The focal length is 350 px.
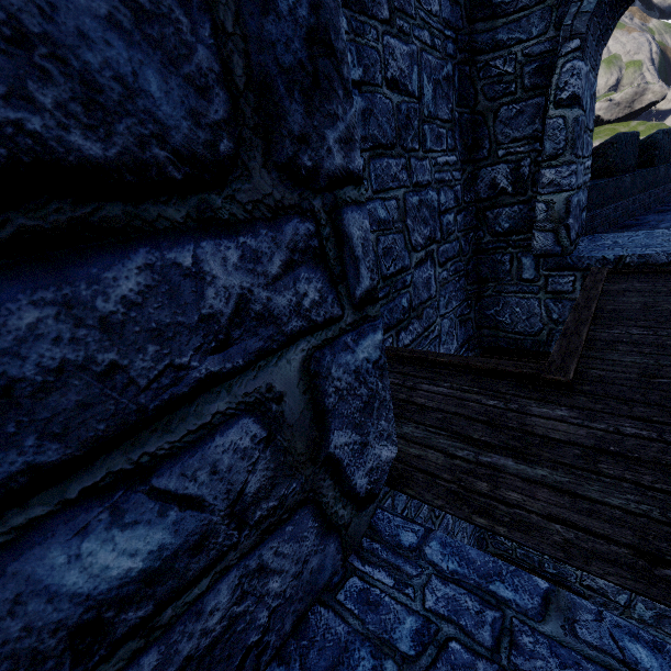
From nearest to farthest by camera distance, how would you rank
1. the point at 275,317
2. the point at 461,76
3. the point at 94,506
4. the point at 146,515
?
the point at 94,506 < the point at 146,515 < the point at 275,317 < the point at 461,76

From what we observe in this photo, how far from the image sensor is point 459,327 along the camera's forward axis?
22.0ft

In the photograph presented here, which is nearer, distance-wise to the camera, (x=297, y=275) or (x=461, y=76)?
(x=297, y=275)

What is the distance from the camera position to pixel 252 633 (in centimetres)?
109

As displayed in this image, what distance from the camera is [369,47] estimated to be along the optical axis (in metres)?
3.83

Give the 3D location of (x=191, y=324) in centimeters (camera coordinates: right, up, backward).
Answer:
(-35, 3, -85)

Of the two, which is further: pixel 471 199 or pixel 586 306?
pixel 471 199

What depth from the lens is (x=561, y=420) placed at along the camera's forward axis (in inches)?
82.6

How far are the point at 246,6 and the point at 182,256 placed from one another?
2.15 feet

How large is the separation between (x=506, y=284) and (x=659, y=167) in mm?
6758

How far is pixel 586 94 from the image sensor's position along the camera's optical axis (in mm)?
5541

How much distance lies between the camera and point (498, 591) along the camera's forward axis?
1.29m

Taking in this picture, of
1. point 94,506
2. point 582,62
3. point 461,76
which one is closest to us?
point 94,506

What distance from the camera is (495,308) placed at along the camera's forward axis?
23.0ft

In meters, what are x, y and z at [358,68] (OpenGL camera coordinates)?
(0.24, 2.82, -3.72)

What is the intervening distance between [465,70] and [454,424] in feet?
20.0

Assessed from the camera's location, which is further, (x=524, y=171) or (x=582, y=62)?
(x=524, y=171)

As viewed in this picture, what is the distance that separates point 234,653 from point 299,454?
0.59 m

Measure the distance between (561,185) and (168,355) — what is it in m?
6.48

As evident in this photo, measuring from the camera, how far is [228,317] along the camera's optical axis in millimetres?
923

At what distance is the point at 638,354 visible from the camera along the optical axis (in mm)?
2631

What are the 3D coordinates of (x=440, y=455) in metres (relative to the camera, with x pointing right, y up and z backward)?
(0.59, -0.67, -1.97)

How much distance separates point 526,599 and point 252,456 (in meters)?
1.12
